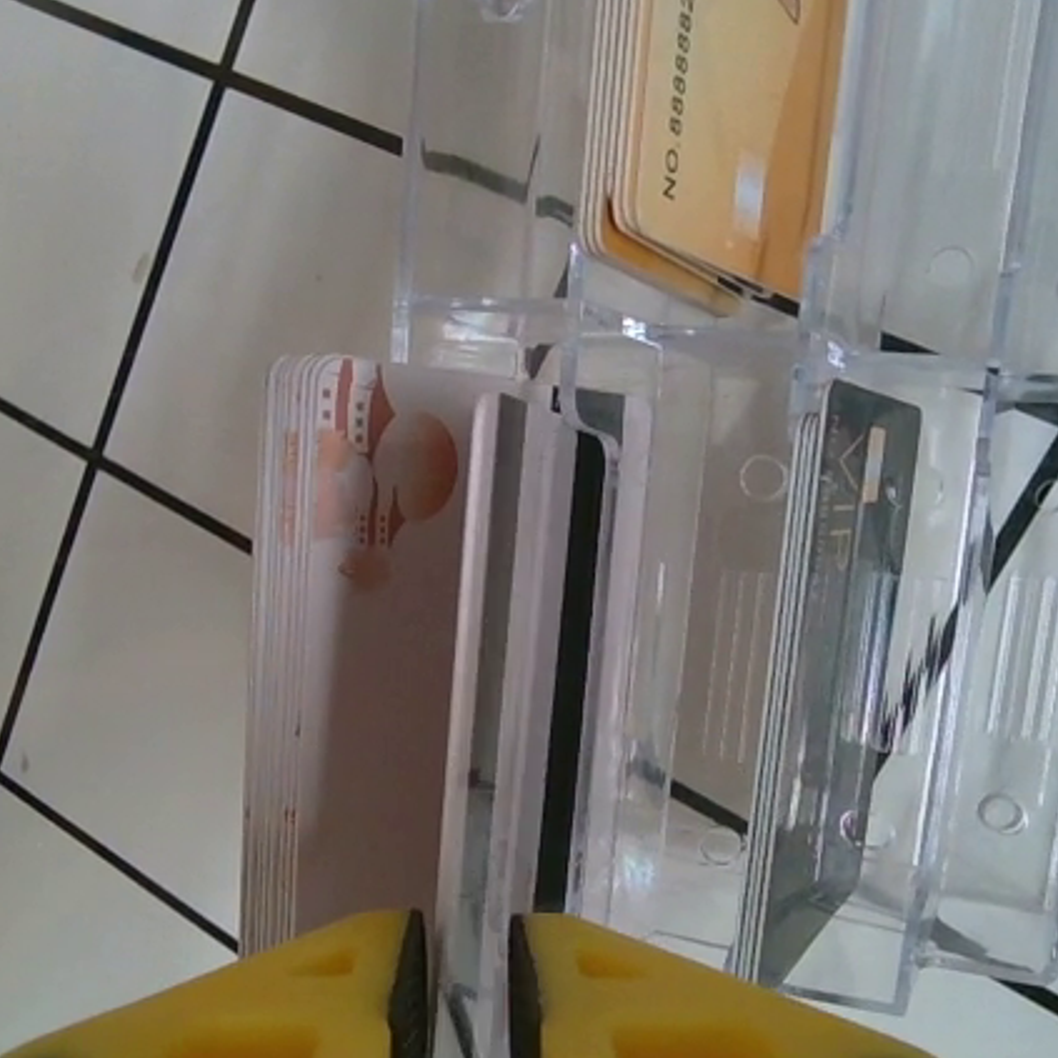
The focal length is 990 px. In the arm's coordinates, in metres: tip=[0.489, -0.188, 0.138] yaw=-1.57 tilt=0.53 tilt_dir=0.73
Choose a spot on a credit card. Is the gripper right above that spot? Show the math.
Credit card: at (383, 694)
Going straight down, the gripper lands at: (678, 715)
Offset right in the picture ≈ -0.013 m
Offset up in the picture ≈ 0.023 m
Picture right, in the arm's axes = (cos(yaw), sin(yaw)) = (cos(-1.57), sin(-1.57)) = (0.001, -1.000)
Picture up, in the arm's axes = (-sin(yaw), cos(yaw)) = (1.000, 0.001)
Move = offset right × picture right + offset up × picture up = -0.013 × (0.001, -1.000) + 0.023 × (1.000, 0.001) = (0.023, 0.013) m
Goal = tip + move = (0.489, -0.188) + (0.023, 0.013) = (0.512, -0.175) m
Length of the move = √(0.023² + 0.013²) = 0.026 m
Lined up (within 0.02 m)? 0.026 ≥ 0.02, so no
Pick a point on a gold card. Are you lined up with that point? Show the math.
Gold card: at (721, 143)
Going straight down, the gripper lands at: (678, 715)
Offset right in the picture ≈ 0.017 m
Offset up in the picture ≈ 0.087 m
Picture right, in the arm's axes = (cos(yaw), sin(yaw)) = (cos(-1.57), sin(-1.57)) = (0.001, -1.000)
Picture up, in the arm's axes = (-sin(yaw), cos(yaw)) = (1.000, 0.001)
Move = offset right × picture right + offset up × picture up = 0.017 × (0.001, -1.000) + 0.087 × (1.000, 0.001) = (0.087, -0.017) m
Goal = tip + move = (0.489, -0.188) + (0.087, -0.017) = (0.576, -0.205) m
Length of the move = √(0.087² + (-0.017)²) = 0.089 m
Lined up (within 0.02 m)? 0.089 ≥ 0.02, so no
